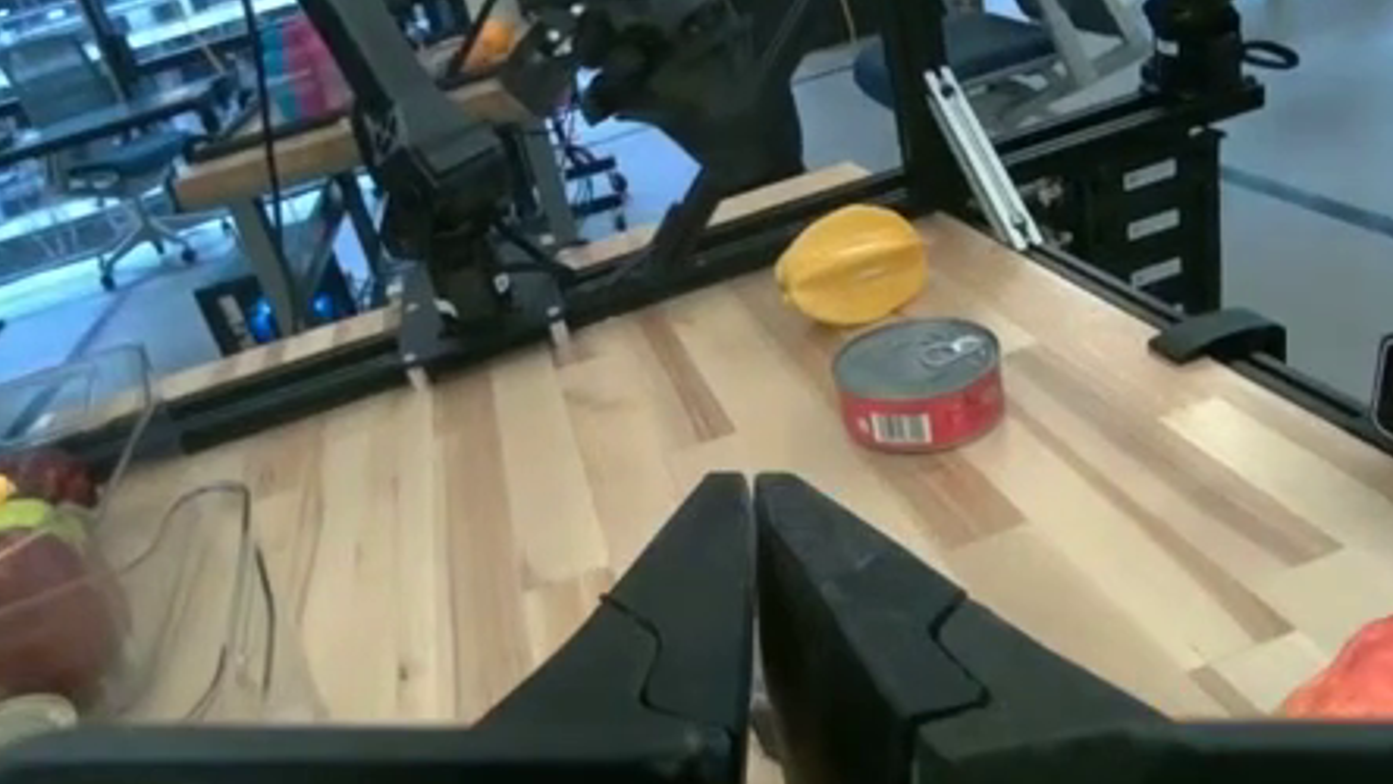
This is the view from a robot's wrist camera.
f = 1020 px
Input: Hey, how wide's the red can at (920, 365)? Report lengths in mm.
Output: 77 millimeters
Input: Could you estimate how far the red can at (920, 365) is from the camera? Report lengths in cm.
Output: 51.0 centimeters
